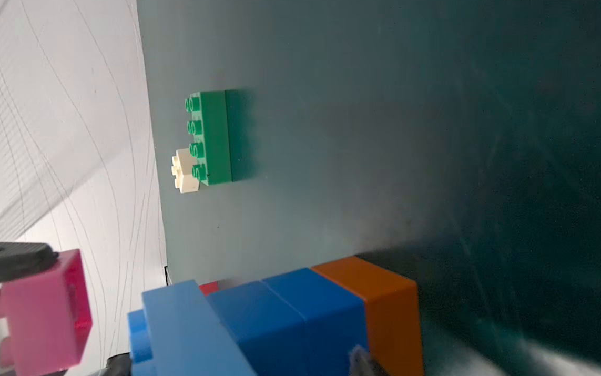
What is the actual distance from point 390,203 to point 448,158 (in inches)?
0.99

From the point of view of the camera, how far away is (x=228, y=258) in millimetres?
282

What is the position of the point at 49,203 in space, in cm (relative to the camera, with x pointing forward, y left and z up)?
(69.9, 56.1, -3.4)

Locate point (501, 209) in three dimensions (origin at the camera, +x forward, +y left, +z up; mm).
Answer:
(91, -44, -4)

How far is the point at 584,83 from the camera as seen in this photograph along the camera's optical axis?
75mm

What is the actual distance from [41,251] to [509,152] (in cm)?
15.5

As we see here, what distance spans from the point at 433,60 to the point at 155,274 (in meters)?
0.878

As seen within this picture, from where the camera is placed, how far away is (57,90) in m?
0.673

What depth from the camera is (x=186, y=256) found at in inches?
17.55

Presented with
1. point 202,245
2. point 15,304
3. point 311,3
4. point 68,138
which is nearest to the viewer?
point 15,304

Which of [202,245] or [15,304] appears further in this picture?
[202,245]

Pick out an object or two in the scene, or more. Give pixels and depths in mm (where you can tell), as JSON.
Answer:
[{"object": "cream brick", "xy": [185, 172]}, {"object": "green brick", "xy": [212, 139], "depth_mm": 247}]

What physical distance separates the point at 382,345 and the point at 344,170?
57 millimetres

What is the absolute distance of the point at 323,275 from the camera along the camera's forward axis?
12.3 cm

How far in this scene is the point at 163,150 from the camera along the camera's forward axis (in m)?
0.570

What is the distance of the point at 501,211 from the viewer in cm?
9.1

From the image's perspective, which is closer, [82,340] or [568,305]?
[568,305]

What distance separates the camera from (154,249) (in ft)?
2.742
